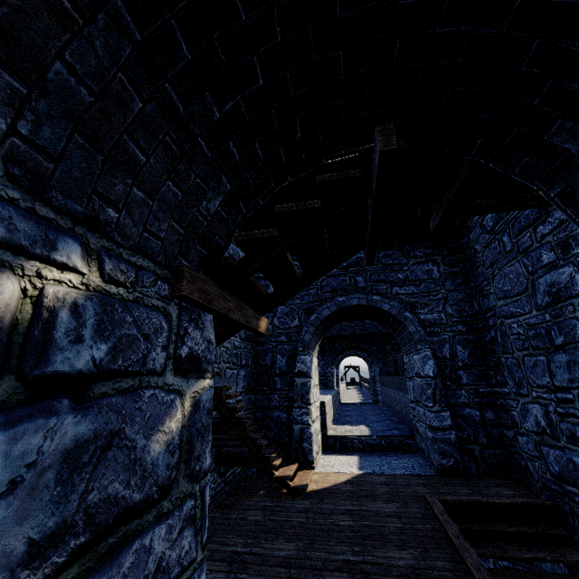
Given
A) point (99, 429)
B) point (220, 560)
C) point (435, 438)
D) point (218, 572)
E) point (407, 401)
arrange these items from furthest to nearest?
point (407, 401) > point (435, 438) > point (220, 560) > point (218, 572) > point (99, 429)

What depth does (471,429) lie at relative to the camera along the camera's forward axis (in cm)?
678

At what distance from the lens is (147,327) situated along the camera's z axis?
1599 mm

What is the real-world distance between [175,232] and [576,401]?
19.9 feet

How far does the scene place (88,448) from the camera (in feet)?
3.87

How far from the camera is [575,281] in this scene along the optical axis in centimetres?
421

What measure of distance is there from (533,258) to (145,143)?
6195 millimetres

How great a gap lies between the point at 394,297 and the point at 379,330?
37.6ft

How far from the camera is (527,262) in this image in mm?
5254

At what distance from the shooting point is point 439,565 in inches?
137

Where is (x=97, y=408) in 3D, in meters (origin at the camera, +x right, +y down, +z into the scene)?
(-0.82, 0.51, 1.24)

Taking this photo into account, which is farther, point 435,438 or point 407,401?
point 407,401

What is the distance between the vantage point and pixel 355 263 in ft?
27.8

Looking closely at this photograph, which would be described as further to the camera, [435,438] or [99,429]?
[435,438]

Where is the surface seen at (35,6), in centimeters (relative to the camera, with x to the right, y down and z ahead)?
(-83, -93, 95)

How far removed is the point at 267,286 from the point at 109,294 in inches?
295

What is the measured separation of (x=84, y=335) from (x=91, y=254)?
352mm

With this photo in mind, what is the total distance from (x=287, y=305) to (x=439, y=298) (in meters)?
4.15

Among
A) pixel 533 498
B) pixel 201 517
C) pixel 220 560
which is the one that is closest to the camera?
pixel 201 517

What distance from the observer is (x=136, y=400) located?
146 cm

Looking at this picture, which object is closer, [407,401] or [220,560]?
[220,560]

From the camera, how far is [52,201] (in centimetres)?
112

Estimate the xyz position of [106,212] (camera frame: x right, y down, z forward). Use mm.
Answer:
(-866, -366, 1368)
